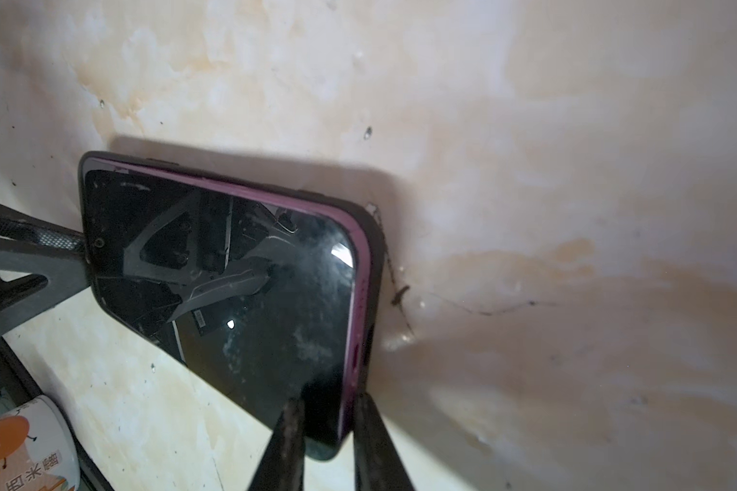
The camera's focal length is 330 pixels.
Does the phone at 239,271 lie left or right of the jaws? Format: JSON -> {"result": "left"}
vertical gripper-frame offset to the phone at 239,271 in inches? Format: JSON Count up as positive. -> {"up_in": 1.2}
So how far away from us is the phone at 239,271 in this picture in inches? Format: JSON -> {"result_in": 4.0}
